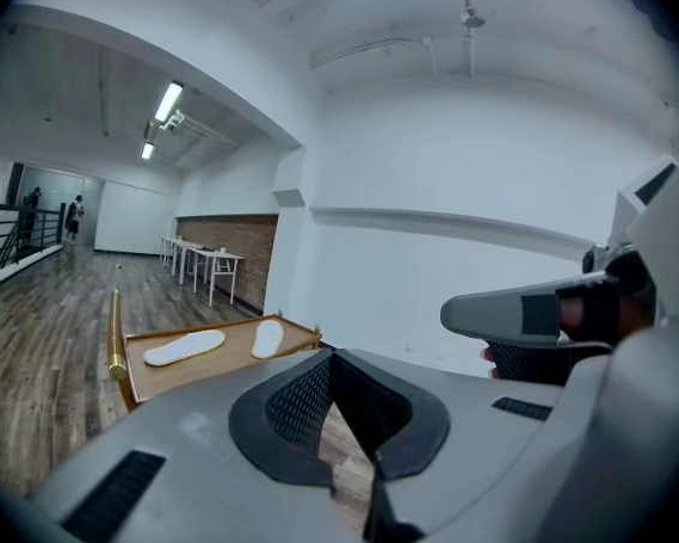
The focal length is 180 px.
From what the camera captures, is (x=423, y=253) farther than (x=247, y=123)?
No

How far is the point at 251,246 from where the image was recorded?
2518 millimetres

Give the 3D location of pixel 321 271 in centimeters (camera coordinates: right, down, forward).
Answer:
(-19.1, 0.1, 193.2)

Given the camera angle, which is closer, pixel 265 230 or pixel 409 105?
pixel 409 105

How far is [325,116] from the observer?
69.35 inches

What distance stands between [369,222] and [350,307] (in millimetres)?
845

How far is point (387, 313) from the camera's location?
1.606 meters

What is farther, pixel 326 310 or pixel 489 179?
pixel 326 310

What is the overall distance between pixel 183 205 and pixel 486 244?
21.075 ft

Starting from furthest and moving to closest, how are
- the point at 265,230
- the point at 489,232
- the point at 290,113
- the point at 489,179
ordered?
the point at 265,230 > the point at 290,113 > the point at 489,232 > the point at 489,179

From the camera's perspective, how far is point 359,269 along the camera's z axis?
1.732 meters

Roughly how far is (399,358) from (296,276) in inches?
50.79

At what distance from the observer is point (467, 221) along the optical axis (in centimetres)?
128.5

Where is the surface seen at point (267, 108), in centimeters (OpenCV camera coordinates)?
(-61.3, -143.1, 116.9)

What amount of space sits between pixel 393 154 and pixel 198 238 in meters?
4.287

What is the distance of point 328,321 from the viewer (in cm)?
188.3

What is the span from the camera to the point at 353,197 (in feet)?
5.235

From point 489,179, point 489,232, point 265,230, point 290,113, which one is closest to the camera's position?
point 489,179

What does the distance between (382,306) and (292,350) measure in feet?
3.852

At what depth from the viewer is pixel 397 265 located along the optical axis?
1567 mm

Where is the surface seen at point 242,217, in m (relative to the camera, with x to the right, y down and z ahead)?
(-1.582, -0.876, 2.663)

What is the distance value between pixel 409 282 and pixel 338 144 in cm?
156.8

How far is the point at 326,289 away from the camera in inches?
74.88
